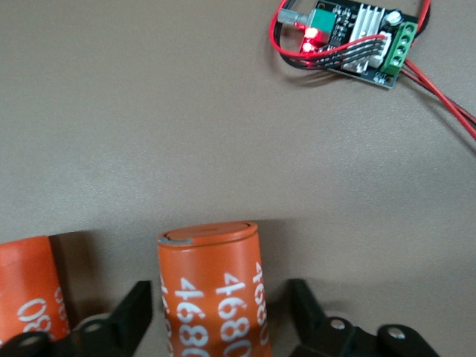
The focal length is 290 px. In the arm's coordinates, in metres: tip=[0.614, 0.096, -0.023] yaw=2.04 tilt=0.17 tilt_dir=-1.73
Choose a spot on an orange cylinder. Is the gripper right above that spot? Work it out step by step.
Orange cylinder: at (209, 262)
Where the gripper would land: (222, 290)
Offset right in the picture ≈ 0.006 m (measured parallel to the ground, though from here the point appears left of the landing spot)
Offset up in the picture ≈ 0.030 m
Picture right, in the arm's axes = (cos(yaw), sin(yaw)) = (cos(2.04), sin(2.04)) = (-0.452, 0.892)
Picture up, in the arm's axes = (-sin(yaw), cos(yaw)) = (-0.892, -0.452)
Move = offset right * picture right + offset up * picture up = 0.006 * (-0.452, 0.892) + 0.030 * (-0.892, -0.452) = (-0.029, -0.008) m
Target = tip + move = (0.614, 0.096) + (-0.029, -0.008) = (0.585, 0.088) m
Length of the move = sqrt((-0.029)^2 + (-0.008)^2) = 0.030 m
Lined up (within 0.02 m)? 0.030 >= 0.02, so no
